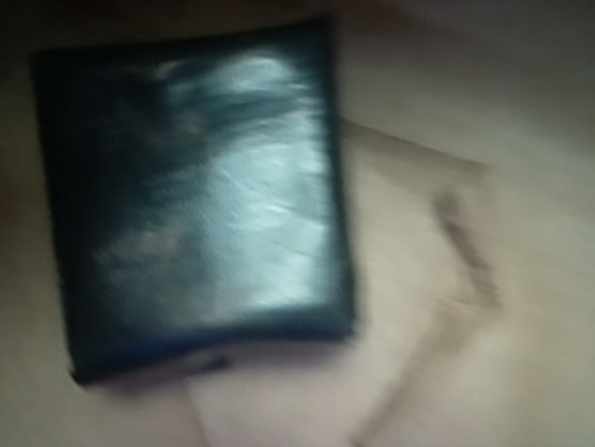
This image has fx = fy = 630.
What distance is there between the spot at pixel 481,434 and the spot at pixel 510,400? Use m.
0.007 m.
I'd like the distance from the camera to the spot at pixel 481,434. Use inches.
3.9 in.
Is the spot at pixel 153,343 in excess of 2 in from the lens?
Yes.
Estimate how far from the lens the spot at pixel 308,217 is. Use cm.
8.7 cm.
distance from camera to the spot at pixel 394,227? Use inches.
4.3 in.
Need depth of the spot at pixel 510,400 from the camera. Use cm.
10.1 cm.
